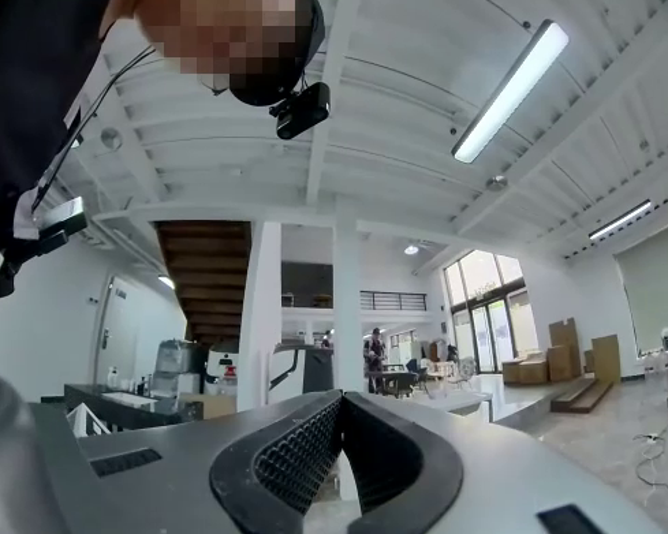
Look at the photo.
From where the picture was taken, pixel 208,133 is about 144 cm away.
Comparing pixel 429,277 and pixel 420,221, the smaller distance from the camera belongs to pixel 420,221.
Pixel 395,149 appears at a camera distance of 165 cm.
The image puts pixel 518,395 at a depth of 231 cm.
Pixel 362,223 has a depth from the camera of 221 cm.
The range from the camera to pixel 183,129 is 137 cm.
